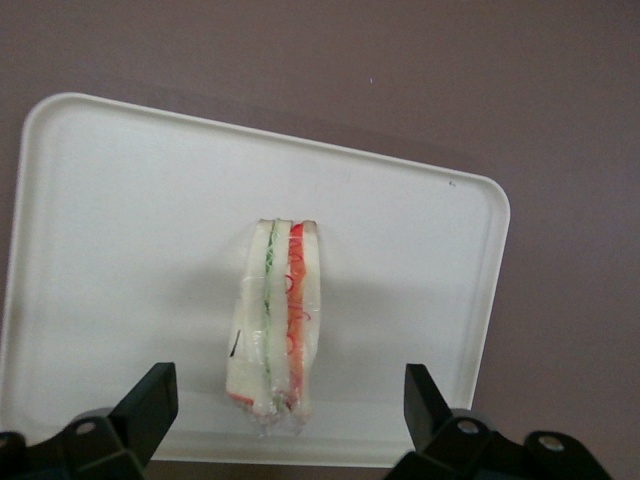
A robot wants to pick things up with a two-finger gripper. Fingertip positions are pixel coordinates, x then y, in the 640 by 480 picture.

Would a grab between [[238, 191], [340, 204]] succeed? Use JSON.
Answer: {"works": false, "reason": "misses"}

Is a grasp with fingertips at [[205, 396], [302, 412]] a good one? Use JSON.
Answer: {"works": false, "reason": "slips"}

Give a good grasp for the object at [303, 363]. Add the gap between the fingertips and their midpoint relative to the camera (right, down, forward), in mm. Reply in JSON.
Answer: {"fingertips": [[220, 314], [329, 325]], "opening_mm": 75, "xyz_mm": [-32, 51, 267]}

